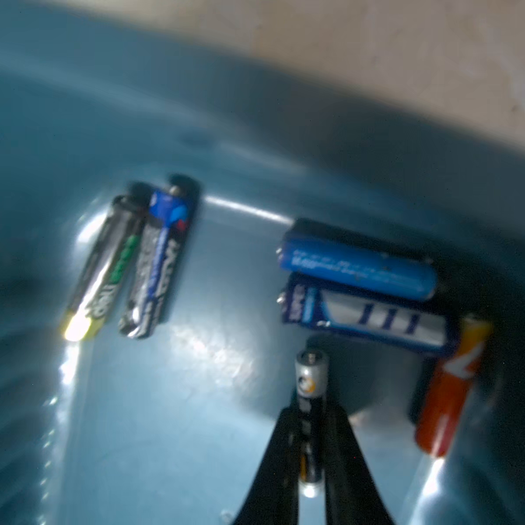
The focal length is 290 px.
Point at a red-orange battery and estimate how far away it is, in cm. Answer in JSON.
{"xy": [451, 390], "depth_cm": 8.5}
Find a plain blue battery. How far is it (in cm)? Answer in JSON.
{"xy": [357, 265], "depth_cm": 7.7}
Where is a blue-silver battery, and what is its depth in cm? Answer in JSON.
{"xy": [158, 263], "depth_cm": 8.4}
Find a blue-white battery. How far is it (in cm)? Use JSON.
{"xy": [366, 316], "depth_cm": 7.8}
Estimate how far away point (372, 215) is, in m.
0.084
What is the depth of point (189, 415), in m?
0.099
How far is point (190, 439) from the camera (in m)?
0.101
